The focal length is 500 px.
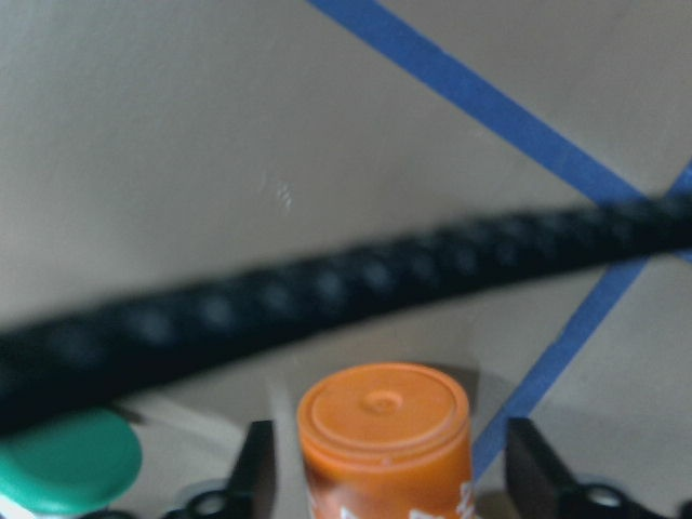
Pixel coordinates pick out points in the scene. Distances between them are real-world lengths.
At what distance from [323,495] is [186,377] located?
0.058 m

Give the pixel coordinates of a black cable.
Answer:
[323, 292]

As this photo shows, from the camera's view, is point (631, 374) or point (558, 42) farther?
point (631, 374)

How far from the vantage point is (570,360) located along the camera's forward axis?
0.165 metres

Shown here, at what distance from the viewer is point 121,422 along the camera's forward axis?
0.492 ft

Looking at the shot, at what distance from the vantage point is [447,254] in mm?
153

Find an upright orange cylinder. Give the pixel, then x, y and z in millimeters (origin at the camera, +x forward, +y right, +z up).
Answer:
(385,433), at (130, 9, -44)

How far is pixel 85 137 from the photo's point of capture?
0.137 meters

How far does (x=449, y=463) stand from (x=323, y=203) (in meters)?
0.078

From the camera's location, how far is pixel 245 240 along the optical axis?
0.148 metres

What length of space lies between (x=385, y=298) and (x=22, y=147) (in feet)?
0.365

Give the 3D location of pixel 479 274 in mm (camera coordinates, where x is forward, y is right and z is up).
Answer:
(155, 40, -4)

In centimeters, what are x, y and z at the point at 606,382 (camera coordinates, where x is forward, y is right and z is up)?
(16.8, 8.6, -4.0)

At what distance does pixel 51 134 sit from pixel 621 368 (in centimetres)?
18.8

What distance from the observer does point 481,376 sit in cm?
16.5

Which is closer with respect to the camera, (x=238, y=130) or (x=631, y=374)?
(x=238, y=130)

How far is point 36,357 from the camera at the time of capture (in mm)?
145

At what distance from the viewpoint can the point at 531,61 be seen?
14.0 centimetres
